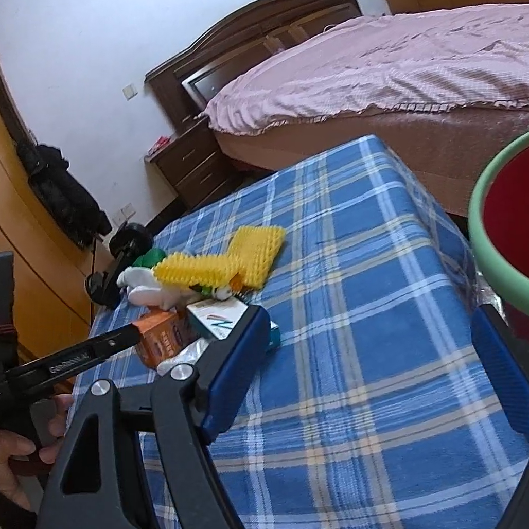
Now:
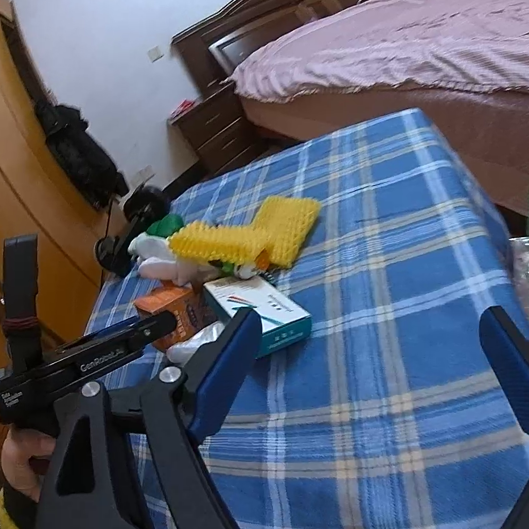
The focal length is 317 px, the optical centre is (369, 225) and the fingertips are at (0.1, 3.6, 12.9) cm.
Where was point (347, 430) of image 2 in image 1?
[313, 422]
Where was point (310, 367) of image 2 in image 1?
[280, 371]
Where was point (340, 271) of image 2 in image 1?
[304, 287]
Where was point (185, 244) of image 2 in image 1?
[168, 272]
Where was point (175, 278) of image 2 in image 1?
[162, 304]
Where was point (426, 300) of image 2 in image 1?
[377, 305]
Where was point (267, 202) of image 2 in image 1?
[239, 232]
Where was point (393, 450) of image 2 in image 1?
[353, 436]
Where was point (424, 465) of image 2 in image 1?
[381, 448]
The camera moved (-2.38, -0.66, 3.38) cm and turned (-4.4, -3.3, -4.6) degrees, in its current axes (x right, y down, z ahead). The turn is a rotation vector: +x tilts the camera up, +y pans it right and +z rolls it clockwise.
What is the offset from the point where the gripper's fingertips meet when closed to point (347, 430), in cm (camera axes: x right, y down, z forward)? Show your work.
Same point in image 1: (313, 422)
Lens distortion: large, but it mostly cancels out here
With the camera's turn undone = (313, 422) rotated by (4.4, 3.3, 4.6) degrees = (320, 384)
Disparity in y = 384 - 430 = -46 px
Pixels from centre = 384 - 225 = 159 px
Depth = (focal length · move down - pixels from centre · move ahead) / disparity = (317 · (-0.66) - 159 · 3.38) / (-46) = (-209.22 - 537.42) / (-46) = -746.64 / (-46) = 16.2 cm
Right of the camera ≈ -1.3 cm
Down from the camera ≈ 12.4 cm
From the fingertips = (right, down, depth) - fingertips = (-1.3, 12.4, 16.2) - (0.1, 3.6, 12.9) = (-1.4, 8.8, 3.3) cm
Between the fingers? no
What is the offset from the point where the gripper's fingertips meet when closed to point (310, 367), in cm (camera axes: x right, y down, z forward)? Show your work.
Same point in image 1: (280, 371)
Lens distortion: too large to triangulate
Depth by eye ≈ 20.1 cm
Right of the camera ≈ -4.1 cm
Down from the camera ≈ 9.8 cm
From the fingertips = (right, down, depth) - fingertips = (-4.1, 9.8, 20.1) - (0.1, 3.6, 12.9) = (-4.2, 6.2, 7.2) cm
Between the fingers? no
